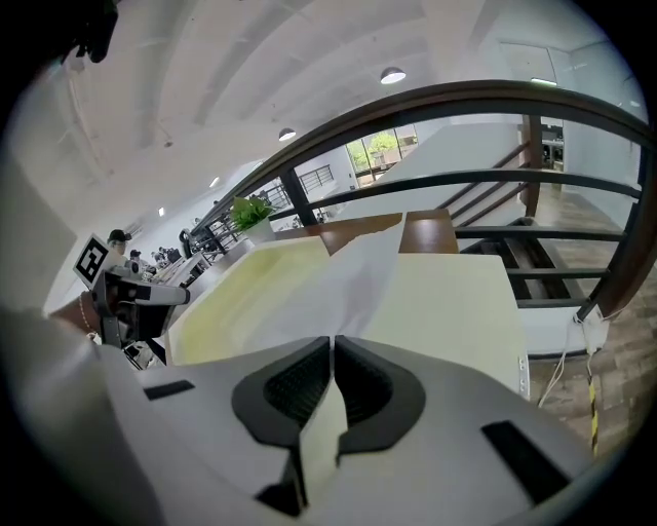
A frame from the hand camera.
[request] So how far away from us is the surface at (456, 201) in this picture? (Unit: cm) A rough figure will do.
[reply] About 140cm.
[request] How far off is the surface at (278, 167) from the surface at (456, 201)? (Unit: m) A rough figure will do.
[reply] About 1.84m.
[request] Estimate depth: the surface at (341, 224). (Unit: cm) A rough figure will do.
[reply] About 46cm.
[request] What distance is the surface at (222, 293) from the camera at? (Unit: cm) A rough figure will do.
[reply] About 30cm.
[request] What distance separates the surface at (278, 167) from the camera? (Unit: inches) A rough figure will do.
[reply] About 20in.
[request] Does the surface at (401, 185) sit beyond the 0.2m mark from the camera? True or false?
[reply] True.
